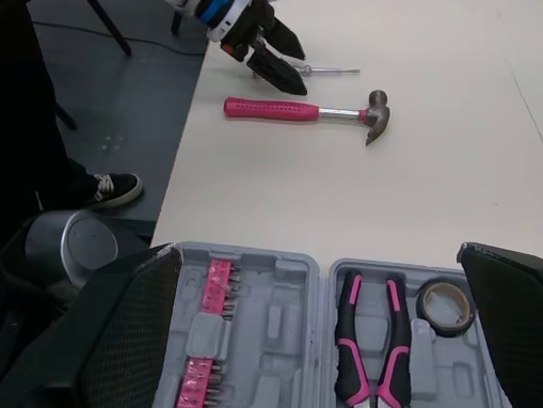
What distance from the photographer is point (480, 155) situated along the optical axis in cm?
42.7

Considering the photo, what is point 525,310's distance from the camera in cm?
7.2

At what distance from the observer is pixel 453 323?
0.30m

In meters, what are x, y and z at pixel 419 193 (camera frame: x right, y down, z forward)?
(0.141, -0.009, 0.391)

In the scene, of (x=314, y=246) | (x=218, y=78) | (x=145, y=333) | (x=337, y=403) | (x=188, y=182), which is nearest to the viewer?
(x=145, y=333)

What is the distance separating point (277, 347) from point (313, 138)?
22.7cm

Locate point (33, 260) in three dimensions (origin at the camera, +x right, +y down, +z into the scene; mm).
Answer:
(-228, 54, 407)

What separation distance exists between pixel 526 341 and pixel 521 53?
0.61 meters

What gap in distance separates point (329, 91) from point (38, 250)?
34.7 centimetres

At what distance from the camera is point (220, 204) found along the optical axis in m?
0.38

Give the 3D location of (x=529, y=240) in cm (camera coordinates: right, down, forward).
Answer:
(23.2, 3.3, 36.1)

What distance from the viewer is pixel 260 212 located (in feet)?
1.24

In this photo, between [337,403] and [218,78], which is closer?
[337,403]

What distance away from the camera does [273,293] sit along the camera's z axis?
12.48 inches

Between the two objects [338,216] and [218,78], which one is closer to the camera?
[338,216]

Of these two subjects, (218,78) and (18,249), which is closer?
(18,249)

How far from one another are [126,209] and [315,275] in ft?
3.28

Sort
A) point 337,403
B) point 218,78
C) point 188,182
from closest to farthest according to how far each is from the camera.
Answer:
point 337,403
point 188,182
point 218,78

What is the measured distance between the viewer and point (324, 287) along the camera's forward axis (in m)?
0.31

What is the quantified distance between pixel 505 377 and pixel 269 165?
34.4 cm

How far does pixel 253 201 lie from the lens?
0.38 meters

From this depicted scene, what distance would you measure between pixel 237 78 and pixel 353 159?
17.9 centimetres

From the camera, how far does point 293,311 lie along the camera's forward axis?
0.31 meters
